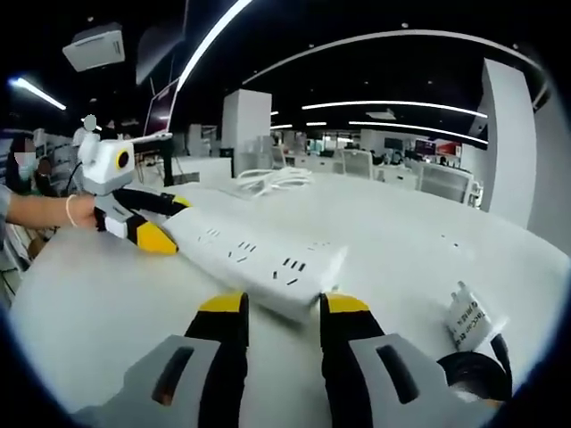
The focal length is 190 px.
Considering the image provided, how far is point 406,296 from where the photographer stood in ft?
0.439

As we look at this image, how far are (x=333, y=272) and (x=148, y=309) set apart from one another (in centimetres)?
15.2

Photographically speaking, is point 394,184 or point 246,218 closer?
point 246,218

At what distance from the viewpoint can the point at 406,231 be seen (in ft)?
0.878

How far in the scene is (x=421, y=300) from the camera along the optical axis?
12.6 cm

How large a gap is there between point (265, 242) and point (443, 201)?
707 mm

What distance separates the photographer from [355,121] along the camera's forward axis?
429.2cm

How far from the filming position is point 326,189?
54.4 centimetres

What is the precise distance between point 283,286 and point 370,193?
49.9 centimetres

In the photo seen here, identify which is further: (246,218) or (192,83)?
(192,83)

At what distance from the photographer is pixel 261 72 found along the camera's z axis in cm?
318.1

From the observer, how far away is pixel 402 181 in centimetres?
173.6

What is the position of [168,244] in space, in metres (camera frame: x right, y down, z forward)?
(-0.131, 0.035, 0.184)

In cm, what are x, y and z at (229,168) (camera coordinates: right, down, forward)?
(-67.2, -55.2, 222.9)

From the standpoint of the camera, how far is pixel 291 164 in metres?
2.998

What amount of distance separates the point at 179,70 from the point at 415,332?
168.99 inches

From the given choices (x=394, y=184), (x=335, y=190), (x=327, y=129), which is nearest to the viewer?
(x=335, y=190)
